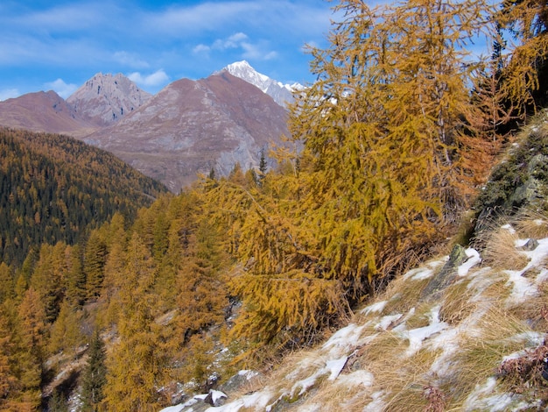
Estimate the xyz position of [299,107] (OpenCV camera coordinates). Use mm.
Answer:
(581, -2216, 8375)

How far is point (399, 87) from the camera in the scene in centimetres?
688

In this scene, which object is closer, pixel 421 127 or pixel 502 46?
pixel 421 127

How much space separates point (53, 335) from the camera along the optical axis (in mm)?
53188

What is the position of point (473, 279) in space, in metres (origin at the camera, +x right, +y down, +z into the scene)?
(2.16, 0.79, 4.04)

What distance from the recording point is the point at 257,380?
6.09 meters

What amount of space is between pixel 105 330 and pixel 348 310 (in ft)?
179

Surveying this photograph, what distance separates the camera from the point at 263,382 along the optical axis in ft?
18.8

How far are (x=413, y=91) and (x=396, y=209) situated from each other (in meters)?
3.12

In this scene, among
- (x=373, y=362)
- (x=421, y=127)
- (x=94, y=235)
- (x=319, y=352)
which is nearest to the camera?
(x=373, y=362)

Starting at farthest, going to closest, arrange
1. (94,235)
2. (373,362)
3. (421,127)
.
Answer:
1. (94,235)
2. (421,127)
3. (373,362)

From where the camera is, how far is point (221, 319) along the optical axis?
26.9 m

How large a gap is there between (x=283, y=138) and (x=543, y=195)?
5391 millimetres

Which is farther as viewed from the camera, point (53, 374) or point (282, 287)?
point (53, 374)

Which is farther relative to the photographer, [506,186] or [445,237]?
[445,237]

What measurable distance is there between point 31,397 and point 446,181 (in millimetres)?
36652

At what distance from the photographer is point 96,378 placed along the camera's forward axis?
35031mm

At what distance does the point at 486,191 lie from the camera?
5.83 m

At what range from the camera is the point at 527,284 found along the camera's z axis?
130 inches

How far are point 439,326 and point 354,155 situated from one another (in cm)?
296

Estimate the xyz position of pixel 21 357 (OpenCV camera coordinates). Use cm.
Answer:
(-2216, 1325, 3266)

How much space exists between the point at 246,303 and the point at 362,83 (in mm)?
4934

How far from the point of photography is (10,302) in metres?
50.0
